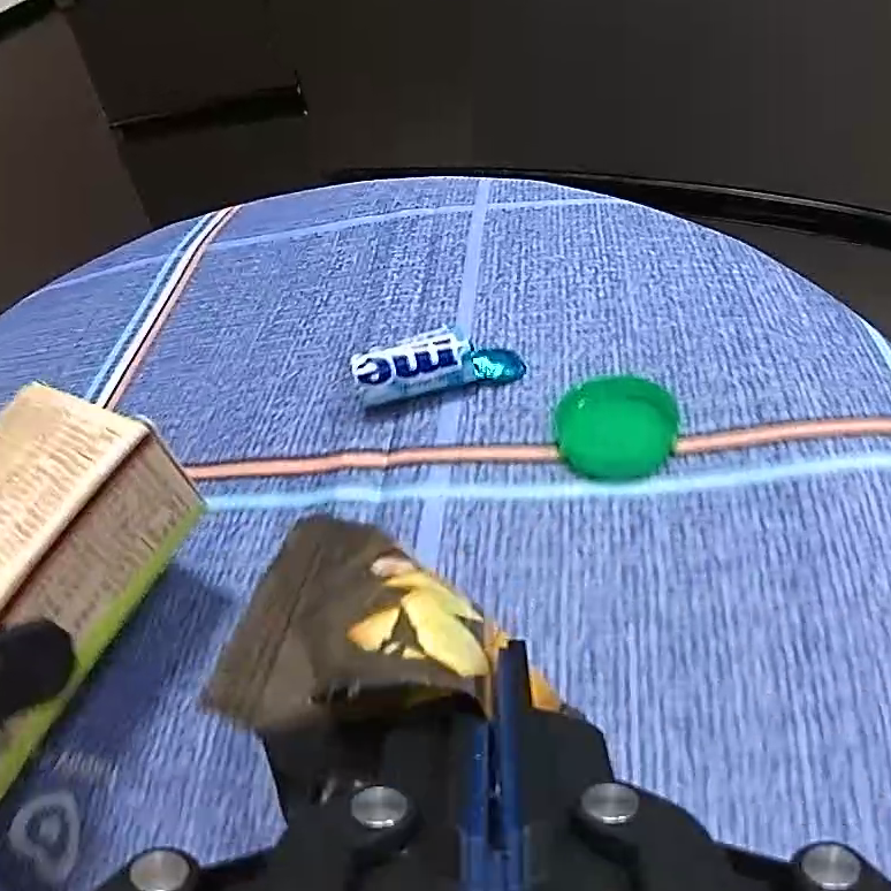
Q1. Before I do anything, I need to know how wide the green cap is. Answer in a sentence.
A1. The width across the green cap works out to 1.4 inches.

